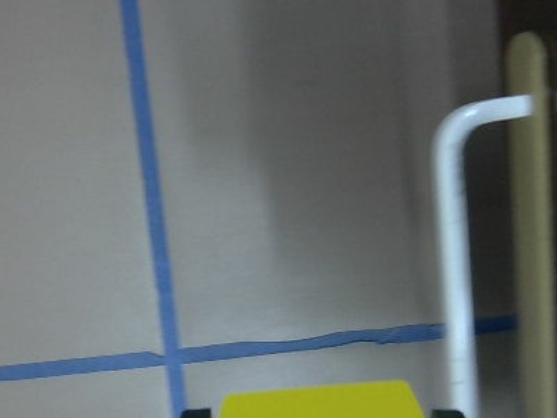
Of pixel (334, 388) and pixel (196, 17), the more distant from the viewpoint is pixel (196, 17).
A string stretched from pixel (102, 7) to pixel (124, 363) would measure 8.3 in.
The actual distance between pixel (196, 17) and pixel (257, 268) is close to 5.9 in.
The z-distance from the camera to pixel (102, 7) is 14.2 in.
